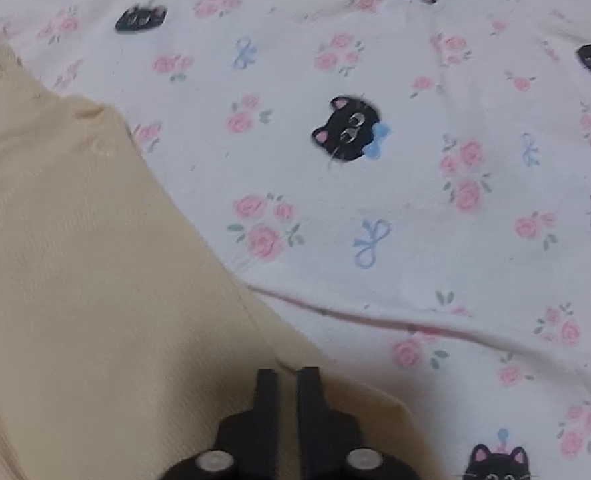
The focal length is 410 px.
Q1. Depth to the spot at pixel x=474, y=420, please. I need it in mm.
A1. 135 mm

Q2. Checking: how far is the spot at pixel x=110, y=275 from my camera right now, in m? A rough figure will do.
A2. 0.14 m

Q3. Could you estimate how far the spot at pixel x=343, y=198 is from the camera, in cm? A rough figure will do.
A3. 16 cm

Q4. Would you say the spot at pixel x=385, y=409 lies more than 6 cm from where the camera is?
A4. Yes

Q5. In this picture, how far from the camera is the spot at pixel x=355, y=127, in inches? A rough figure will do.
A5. 7 in

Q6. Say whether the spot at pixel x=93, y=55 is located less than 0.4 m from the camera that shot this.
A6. Yes

